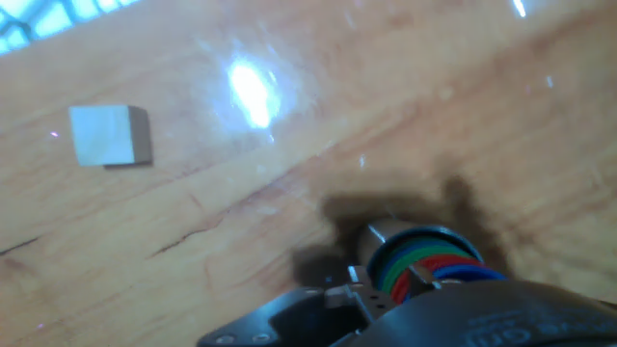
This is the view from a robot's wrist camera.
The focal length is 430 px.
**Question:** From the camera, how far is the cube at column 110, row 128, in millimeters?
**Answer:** Its depth is about 364 mm.

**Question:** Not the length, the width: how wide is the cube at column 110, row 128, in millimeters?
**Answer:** Best guess: 63 mm.

